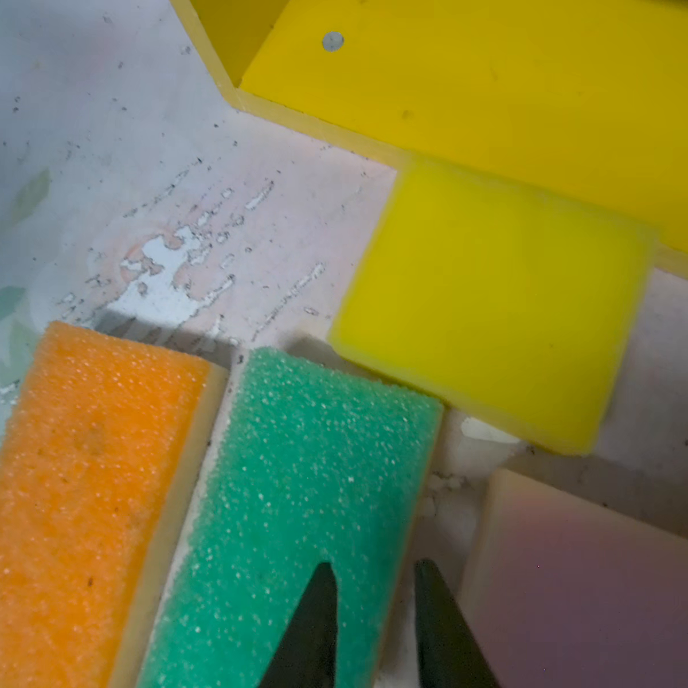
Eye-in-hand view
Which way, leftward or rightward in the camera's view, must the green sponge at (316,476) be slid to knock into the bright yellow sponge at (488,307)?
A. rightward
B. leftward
A. rightward
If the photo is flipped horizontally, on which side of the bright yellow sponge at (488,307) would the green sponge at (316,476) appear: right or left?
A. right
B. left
A. right
